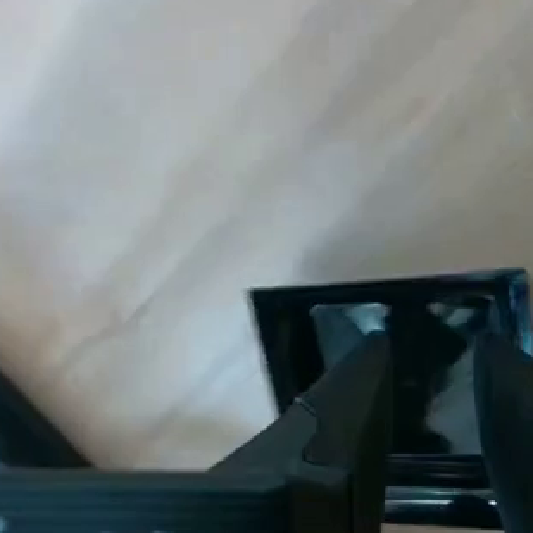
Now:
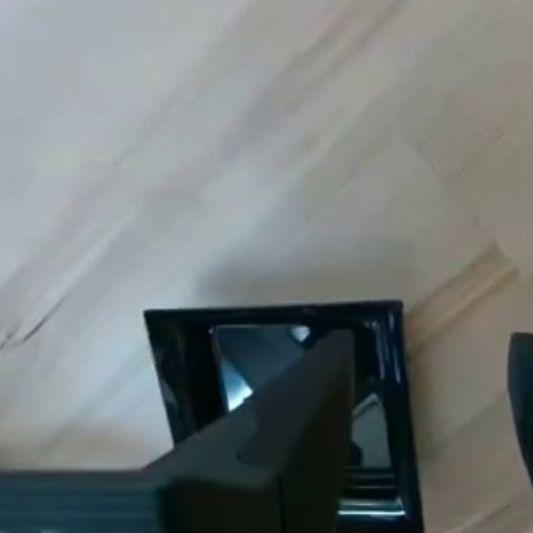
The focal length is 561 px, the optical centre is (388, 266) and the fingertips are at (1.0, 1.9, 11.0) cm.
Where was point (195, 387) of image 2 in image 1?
[303, 366]
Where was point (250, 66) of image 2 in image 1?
[349, 31]
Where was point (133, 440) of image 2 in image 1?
[235, 426]
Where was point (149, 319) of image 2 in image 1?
[252, 298]
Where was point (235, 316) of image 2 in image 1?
[338, 293]
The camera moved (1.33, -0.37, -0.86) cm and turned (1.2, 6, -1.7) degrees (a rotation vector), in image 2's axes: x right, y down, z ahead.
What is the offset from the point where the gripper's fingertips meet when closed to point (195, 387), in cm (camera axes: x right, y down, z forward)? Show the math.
In image 1: (303, 366)
Lens distortion: small
With the camera's turn undone = (303, 366) rotated by (-1.2, -6, 1.7) degrees = (238, 377)
Parallax in x = 238 − 195 = 43 px
Pixels from centre = 238 − 388 = -150 px
Depth = (focal length × move right − pixels from centre × move ahead) ÷ parallax = (561 × 1.33 − (-150) × (-0.86)) ÷ 43 = (746.13 − 129) ÷ 43 = 617.13 ÷ 43 = 14.4 cm
Right of the camera = (x − centre x) × depth ÷ focal length = (195 − 388) × 14.4 ÷ 561 = -5.0 cm
Down from the camera = (y − centre y) × depth ÷ focal length = (387 − 266) × 14.4 ÷ 561 = 3.1 cm
From the fingertips = (right, down, depth) − fingertips = (-5.0, 3.1, 14.4) − (1.0, 1.9, 11.0) = (-6.0, 1.2, 3.4) cm
Would closing now pinch that exact spot? no
